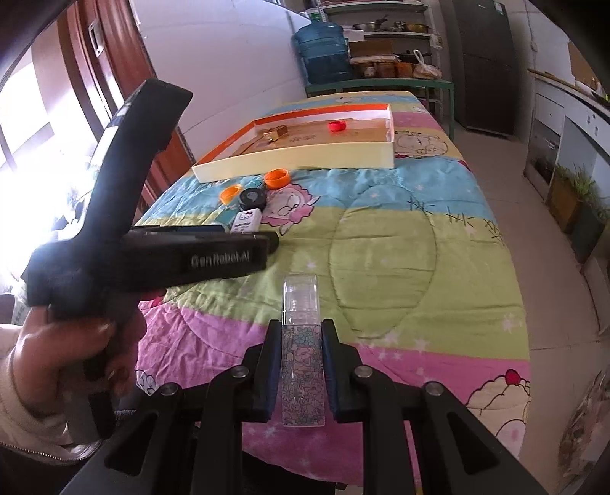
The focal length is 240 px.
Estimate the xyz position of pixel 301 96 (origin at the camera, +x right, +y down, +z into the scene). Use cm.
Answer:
(-0.6, -86.9, 96.7)

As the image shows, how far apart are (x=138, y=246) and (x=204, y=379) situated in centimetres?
9.8

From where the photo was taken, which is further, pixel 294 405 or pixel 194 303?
pixel 194 303

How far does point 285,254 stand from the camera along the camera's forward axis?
0.607ft

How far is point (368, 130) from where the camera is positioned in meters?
0.324

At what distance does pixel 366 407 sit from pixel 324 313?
8.2 centimetres

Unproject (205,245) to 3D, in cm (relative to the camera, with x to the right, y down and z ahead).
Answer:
(-4.2, -0.9, 9.6)

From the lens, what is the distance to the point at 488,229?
0.490 feet

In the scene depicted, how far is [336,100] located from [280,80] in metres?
0.384

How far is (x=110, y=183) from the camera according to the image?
2.49 inches

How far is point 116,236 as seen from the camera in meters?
0.069

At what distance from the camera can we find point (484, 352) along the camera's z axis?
9.7 cm

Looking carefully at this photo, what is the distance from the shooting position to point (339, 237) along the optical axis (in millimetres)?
184

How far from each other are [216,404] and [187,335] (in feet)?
0.370

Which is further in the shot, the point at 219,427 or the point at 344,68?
the point at 344,68

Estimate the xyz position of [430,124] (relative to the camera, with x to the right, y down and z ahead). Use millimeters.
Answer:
(237, -264, 327)

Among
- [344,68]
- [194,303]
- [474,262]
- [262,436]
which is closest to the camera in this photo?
[262,436]

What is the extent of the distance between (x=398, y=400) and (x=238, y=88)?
783mm

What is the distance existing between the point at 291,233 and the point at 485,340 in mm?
169

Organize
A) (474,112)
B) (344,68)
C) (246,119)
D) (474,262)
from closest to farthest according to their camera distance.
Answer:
(474,262)
(246,119)
(344,68)
(474,112)

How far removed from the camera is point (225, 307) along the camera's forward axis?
166 millimetres

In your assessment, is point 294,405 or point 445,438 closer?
point 445,438

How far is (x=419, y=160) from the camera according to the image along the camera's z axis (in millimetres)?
240
